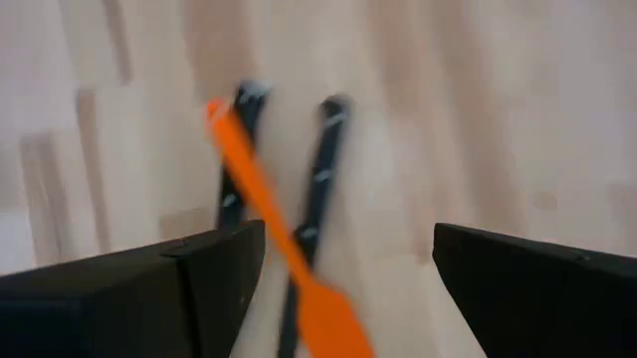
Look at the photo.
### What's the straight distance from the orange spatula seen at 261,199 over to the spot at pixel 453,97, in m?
0.159 meters

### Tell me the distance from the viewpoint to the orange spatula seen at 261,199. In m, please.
0.220 meters

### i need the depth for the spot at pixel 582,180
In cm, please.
23.7 centimeters

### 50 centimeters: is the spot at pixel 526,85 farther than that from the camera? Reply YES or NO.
NO

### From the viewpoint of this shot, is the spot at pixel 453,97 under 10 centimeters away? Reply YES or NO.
NO

